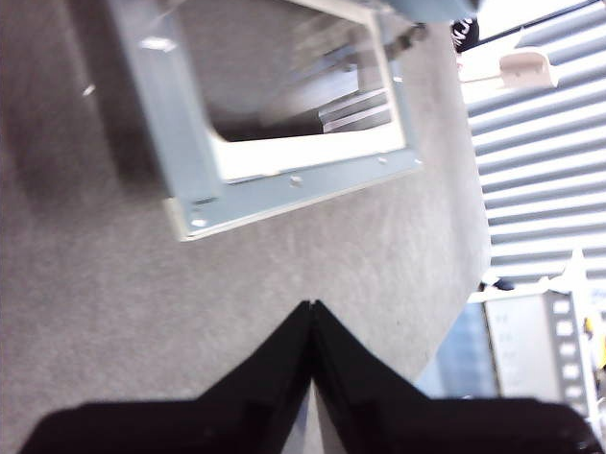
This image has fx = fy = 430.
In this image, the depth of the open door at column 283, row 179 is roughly 24.5 cm.
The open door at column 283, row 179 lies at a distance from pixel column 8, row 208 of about 12.8 cm.
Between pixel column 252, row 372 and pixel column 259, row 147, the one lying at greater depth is pixel column 259, row 147.
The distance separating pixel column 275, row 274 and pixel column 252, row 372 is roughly 20.6 cm.
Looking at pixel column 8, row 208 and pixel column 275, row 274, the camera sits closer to pixel column 8, row 208.
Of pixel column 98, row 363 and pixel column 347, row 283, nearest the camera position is pixel column 98, row 363.
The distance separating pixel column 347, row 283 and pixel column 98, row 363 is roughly 21.6 cm.
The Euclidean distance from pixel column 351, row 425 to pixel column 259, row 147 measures 18.4 cm.
